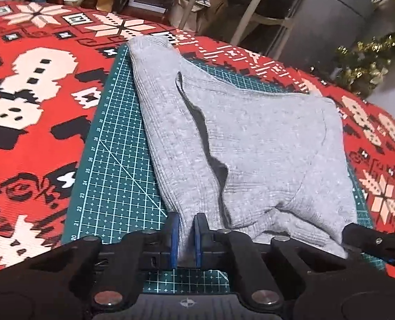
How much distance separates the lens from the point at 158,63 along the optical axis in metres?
0.245

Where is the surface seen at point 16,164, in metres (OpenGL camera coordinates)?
(-0.127, -0.004, -0.157)

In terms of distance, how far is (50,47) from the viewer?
9.73 inches

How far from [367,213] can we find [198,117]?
0.723 ft

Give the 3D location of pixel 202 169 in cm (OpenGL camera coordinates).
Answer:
(0.3, -0.7, -19.3)

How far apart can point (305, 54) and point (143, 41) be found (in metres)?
1.568

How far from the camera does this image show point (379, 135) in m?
0.415

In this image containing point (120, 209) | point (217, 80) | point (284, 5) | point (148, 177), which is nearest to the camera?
point (120, 209)

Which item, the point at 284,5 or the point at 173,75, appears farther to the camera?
the point at 284,5

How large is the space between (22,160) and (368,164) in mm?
411

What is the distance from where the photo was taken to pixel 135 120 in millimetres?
221

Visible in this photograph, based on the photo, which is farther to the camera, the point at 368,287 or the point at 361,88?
the point at 361,88

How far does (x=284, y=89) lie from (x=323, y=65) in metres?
1.453

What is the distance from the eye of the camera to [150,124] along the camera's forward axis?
20.8cm

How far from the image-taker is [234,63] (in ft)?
1.197

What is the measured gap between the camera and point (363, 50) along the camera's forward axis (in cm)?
121.2

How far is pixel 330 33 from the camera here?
138.2cm

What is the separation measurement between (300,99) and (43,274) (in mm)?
313

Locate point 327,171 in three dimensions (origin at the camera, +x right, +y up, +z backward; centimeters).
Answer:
(12.5, -1.1, -23.6)

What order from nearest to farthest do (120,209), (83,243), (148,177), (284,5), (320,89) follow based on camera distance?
(83,243)
(120,209)
(148,177)
(320,89)
(284,5)

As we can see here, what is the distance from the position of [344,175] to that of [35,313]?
27.5cm

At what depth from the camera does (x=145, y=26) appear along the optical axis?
1.127ft

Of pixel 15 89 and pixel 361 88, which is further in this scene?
pixel 361 88
